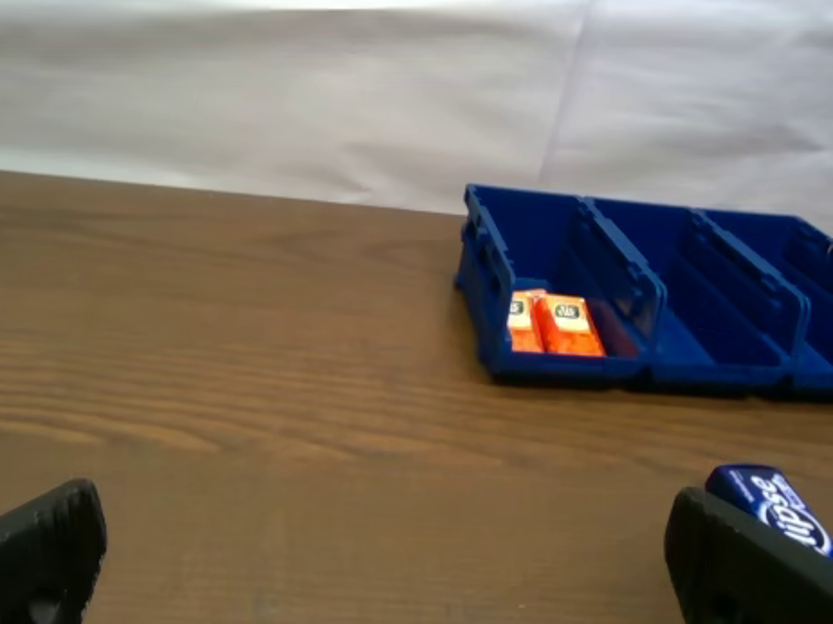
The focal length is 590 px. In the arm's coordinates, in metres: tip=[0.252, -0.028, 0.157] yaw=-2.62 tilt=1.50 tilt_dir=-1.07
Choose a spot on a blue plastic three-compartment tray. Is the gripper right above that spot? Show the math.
Blue plastic three-compartment tray: at (736, 303)
Going straight down, the gripper lands: below the image
Offset right in the image ≈ 0.263 m
Offset up in the image ≈ 0.316 m
Image right, in the arm's axes = (cos(yaw), sin(yaw)) = (cos(-2.62), sin(-2.62)) = (-0.867, -0.498)
Image up, in the arm's axes = (-sin(yaw), cos(yaw)) = (0.498, -0.867)
Move = offset right × image right + offset up × image up = 0.263 × (-0.867, -0.498) + 0.316 × (0.498, -0.867) = (-0.071, -0.405) m
Target = tip + move = (0.252, -0.028) + (-0.071, -0.405) = (0.181, -0.433) m
Length of the move = √((-0.071)² + (-0.405)²) = 0.411 m
Lined up (within 0.02 m)? 0.411 ≥ 0.02, so no
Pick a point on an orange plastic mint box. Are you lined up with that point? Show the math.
Orange plastic mint box: at (568, 332)
Going straight down, the gripper lands: below the image
Offset right in the image ≈ 0.135 m
Offset up in the image ≈ 0.274 m
Image right, in the arm's axes = (cos(yaw), sin(yaw)) = (cos(-2.62), sin(-2.62)) = (-0.867, -0.498)
Image up, in the arm's axes = (-sin(yaw), cos(yaw)) = (0.498, -0.867)
Move = offset right × image right + offset up × image up = 0.135 × (-0.867, -0.498) + 0.274 × (0.498, -0.867) = (0.019, -0.305) m
Target = tip + move = (0.252, -0.028) + (0.019, -0.305) = (0.271, -0.333) m
Length of the move = √(0.019² + (-0.305)²) = 0.306 m
Lined up (within 0.02 m)? 0.306 ≥ 0.02, so no
